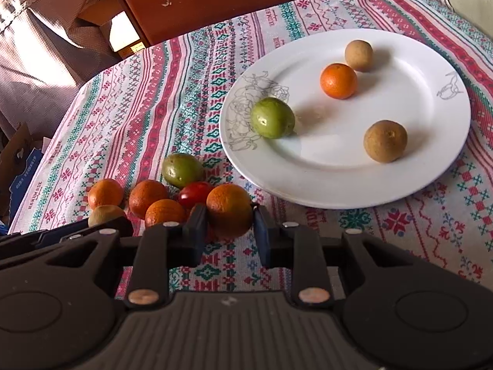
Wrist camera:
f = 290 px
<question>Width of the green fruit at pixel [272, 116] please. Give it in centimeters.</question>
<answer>Approx. 3.2cm</answer>
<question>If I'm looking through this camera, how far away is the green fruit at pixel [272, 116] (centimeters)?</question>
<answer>Approx. 20.0cm</answer>
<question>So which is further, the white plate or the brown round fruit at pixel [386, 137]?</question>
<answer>The white plate</answer>
